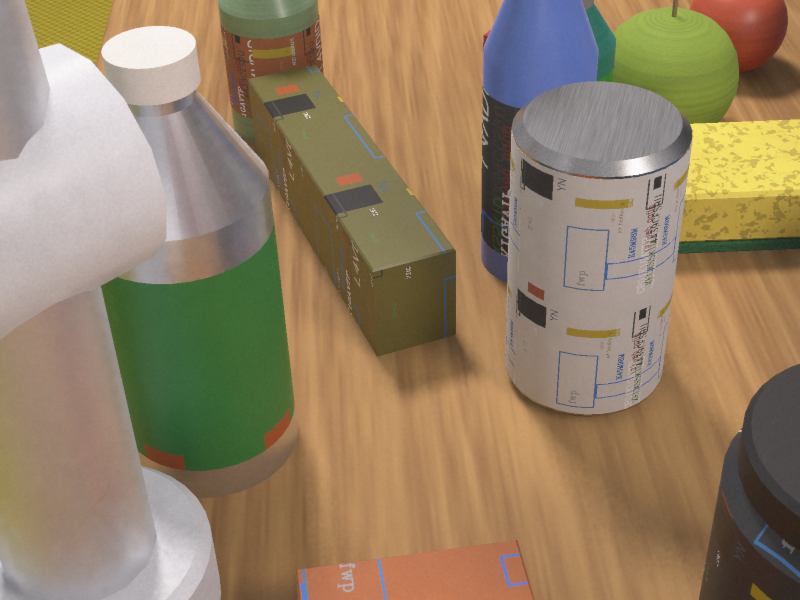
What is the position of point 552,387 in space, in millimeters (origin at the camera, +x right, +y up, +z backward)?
(61, -35, -503)

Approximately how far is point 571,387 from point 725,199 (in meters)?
0.14

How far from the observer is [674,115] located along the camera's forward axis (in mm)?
461

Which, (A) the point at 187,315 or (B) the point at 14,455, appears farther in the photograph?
(A) the point at 187,315

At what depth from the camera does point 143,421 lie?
46.6 cm

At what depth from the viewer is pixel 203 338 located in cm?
43.6

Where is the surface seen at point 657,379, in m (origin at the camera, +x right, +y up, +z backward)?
(0.106, -0.033, -0.516)

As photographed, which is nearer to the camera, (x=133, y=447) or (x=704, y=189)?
(x=133, y=447)

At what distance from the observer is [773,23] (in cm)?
70.2

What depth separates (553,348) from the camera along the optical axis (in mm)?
491

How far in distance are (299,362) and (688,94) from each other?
0.25 m

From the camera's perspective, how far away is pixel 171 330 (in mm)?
432

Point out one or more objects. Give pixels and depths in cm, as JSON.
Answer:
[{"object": "bottle", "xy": [200, 286], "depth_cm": 42.3}]

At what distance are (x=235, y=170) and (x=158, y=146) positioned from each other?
0.03 metres

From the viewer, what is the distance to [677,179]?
45.1cm

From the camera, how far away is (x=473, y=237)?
615 mm

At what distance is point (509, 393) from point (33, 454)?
22.4cm
